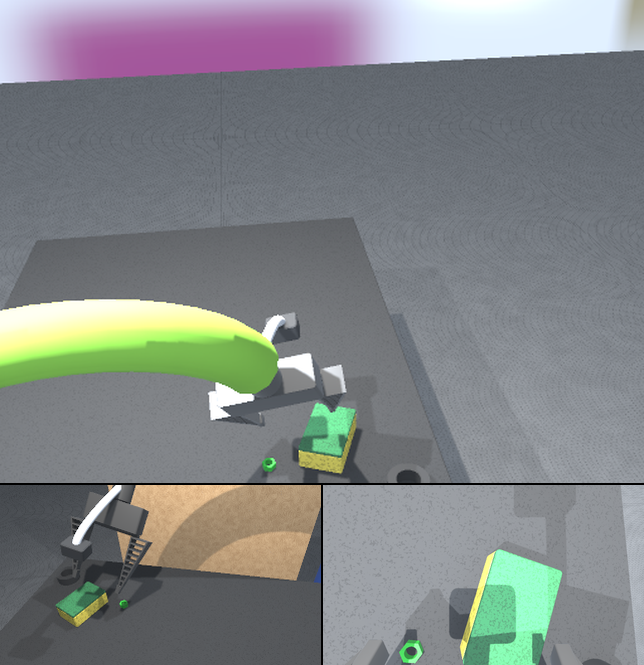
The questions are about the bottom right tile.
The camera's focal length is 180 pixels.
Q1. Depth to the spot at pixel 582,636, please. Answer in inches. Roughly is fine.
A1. I'd say 8 inches.

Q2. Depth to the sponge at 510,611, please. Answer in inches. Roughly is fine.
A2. I'd say 6 inches.

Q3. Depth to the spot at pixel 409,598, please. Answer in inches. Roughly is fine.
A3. I'd say 6 inches.

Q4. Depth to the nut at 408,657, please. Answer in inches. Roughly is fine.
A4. I'd say 6 inches.

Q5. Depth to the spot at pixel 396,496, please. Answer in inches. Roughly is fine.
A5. I'd say 6 inches.

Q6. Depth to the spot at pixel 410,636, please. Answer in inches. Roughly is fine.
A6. I'd say 6 inches.

